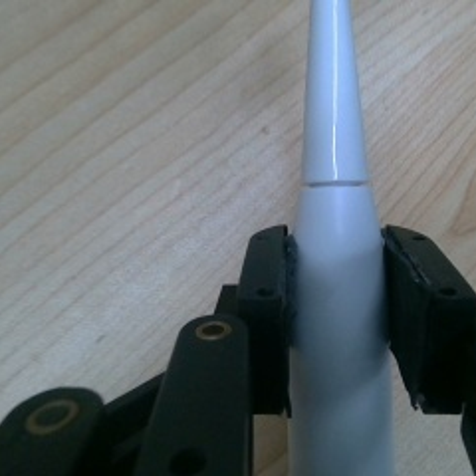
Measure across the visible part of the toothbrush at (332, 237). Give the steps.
Physical size ≈ 1.8 cm
Endpoints: (294, 237), (379, 237)
Size in pixels = 379 − 294 = 85 px
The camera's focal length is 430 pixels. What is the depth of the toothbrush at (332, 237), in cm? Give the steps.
Depth = focal length × physical size ÷ size in pixels = 430 × 1.8 ÷ 85 = 9.1 cm
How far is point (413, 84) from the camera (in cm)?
14.3
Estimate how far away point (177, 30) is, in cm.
13.8
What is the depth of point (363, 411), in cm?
8.6
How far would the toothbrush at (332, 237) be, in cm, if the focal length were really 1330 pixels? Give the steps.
Depth = focal length × physical size ÷ size in pixels = 1330 × 1.8 ÷ 85 = 28.2 cm
